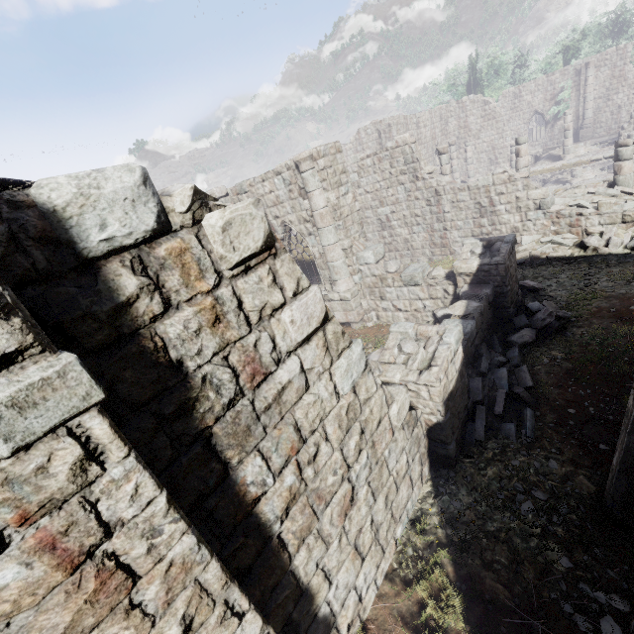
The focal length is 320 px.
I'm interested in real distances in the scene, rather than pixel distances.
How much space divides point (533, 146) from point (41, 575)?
45.7 m

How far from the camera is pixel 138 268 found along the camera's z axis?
205 cm

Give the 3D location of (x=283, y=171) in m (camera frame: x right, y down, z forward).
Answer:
(-1.19, -5.19, 11.34)

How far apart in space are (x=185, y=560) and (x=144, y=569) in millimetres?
257

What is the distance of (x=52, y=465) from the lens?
56.8 inches

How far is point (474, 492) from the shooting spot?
17.8ft

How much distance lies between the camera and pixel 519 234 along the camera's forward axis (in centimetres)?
1352

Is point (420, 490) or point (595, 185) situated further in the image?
point (595, 185)

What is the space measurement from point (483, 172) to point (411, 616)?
114 feet

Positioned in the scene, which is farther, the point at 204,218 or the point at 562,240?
the point at 562,240

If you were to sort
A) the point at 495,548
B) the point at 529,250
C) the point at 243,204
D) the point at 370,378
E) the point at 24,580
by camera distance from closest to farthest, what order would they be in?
the point at 24,580
the point at 243,204
the point at 370,378
the point at 495,548
the point at 529,250

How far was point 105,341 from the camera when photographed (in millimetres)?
1930

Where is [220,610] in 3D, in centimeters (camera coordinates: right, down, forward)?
(-66, 199, 215)

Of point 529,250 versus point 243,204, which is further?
point 529,250

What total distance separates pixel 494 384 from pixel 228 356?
6.55 m

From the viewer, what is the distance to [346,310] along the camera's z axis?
12.0 metres

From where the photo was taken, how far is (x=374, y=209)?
679 inches

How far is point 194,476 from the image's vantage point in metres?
2.40

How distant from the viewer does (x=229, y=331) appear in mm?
2592

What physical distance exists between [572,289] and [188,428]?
11.8 m

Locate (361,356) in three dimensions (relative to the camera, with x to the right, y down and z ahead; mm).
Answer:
(560, 497, 4023)

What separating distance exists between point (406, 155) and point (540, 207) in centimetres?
611

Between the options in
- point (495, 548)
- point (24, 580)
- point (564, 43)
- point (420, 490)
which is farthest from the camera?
point (564, 43)
